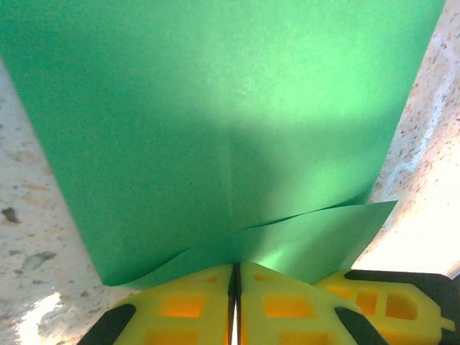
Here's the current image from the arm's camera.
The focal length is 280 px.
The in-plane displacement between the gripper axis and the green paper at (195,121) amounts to 0.8 cm to the left and 5.5 cm up.
